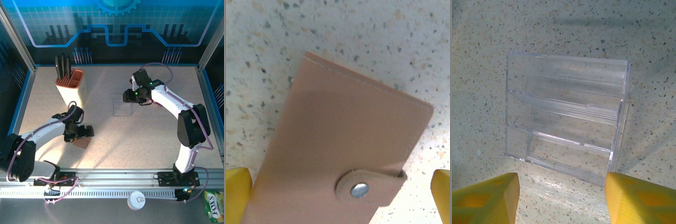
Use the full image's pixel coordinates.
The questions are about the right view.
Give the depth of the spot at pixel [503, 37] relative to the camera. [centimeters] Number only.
23.4
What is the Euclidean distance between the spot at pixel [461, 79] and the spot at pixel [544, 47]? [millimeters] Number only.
141
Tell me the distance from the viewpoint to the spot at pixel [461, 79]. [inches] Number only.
10.4
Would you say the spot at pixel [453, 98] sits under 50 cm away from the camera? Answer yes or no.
Yes
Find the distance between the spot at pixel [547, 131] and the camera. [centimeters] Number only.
21.7
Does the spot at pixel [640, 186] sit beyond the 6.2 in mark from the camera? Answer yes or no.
No
